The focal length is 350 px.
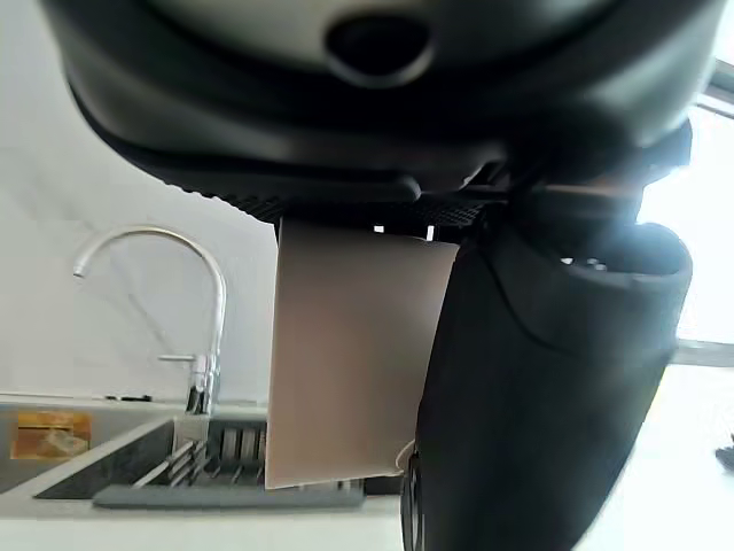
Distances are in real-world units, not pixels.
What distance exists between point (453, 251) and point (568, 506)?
0.063m

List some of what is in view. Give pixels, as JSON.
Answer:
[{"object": "cup", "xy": [350, 357]}]

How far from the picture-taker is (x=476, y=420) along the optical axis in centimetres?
6.9

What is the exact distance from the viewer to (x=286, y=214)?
0.091 m

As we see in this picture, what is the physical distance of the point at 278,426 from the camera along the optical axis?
0.097m

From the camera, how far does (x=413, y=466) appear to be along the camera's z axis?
0.089 m

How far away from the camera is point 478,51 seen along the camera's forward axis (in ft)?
0.152

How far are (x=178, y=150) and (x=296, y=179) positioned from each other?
0.064 feet

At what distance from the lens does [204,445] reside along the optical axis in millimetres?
585

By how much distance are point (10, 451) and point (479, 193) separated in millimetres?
927

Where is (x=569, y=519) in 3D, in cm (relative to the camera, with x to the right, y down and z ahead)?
(3.6, 4.5, 6.8)

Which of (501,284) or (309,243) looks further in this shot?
(309,243)

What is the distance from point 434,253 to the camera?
3.88 inches

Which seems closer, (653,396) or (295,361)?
(653,396)

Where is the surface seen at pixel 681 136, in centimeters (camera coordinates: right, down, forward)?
(4.6, -2.4, 5.4)

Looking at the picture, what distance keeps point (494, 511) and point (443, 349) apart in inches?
1.30

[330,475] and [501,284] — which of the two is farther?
[330,475]

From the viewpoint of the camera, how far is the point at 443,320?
3.08 inches
